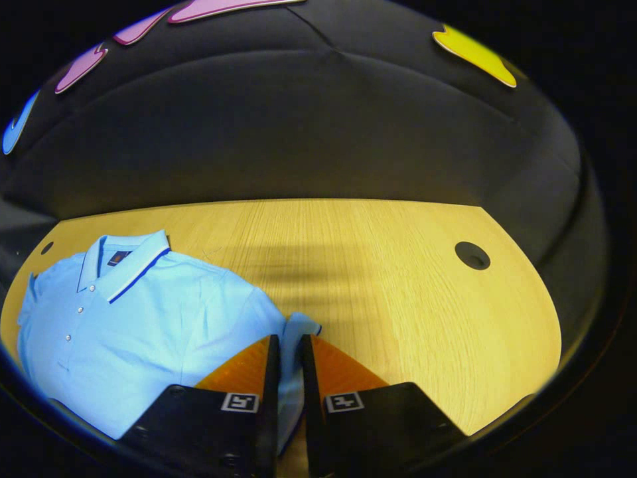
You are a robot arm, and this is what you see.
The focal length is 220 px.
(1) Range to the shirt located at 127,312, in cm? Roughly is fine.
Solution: About 14 centimeters from the camera.
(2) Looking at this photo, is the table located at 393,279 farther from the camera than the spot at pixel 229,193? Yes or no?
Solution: no
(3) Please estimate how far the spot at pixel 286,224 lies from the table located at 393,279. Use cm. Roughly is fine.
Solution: I'd say 14 centimeters.
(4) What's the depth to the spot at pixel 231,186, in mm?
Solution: 270 millimeters.
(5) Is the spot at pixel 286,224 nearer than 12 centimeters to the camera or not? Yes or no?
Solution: no
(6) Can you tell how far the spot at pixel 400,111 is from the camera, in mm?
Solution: I'd say 190 millimeters.
